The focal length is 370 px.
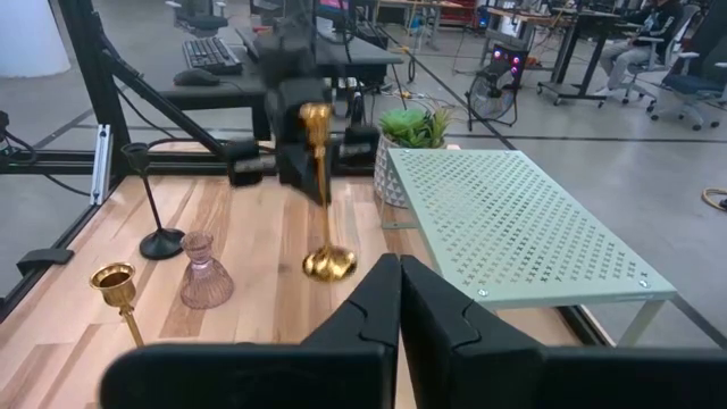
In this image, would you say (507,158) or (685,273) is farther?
(685,273)

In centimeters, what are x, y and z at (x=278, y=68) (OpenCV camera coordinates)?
(-9.9, -16.0, 42.8)

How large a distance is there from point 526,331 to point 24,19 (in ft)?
14.666

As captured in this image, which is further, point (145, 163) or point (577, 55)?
point (577, 55)

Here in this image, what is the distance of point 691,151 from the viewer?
10.909 feet

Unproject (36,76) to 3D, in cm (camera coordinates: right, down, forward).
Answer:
(-305.0, -120.6, 341.4)

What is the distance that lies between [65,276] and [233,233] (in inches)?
8.99

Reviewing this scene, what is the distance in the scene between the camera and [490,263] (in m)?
0.367

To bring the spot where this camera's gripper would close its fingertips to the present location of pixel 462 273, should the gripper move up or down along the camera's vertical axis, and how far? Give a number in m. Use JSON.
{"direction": "down", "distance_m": 0.045}

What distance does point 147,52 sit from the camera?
320.3 cm

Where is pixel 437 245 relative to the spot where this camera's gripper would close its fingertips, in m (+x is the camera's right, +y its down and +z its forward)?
(0.065, 0.023, 0.272)

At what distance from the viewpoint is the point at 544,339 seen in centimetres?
48.7

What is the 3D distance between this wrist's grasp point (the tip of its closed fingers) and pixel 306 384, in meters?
0.076

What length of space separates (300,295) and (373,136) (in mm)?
238

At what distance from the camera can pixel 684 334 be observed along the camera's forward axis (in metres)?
1.550

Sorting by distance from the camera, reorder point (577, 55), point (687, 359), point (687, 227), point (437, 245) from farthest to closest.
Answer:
point (577, 55)
point (687, 227)
point (437, 245)
point (687, 359)

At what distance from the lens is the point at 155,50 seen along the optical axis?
10.735 ft

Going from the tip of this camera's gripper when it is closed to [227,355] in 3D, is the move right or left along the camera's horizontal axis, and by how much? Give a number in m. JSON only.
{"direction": "left", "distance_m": 0.024}

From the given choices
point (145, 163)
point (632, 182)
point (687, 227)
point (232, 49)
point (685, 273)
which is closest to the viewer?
point (145, 163)

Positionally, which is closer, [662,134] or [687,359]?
[687,359]

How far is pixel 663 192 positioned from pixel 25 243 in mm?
3827

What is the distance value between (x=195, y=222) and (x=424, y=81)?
4055 mm

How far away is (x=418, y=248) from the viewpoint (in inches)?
24.38

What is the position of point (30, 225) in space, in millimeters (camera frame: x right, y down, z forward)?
(-1620, 94, 1774)

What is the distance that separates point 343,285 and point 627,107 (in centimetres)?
512.6

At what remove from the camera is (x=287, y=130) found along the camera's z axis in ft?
1.381

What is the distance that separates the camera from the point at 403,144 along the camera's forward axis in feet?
2.189
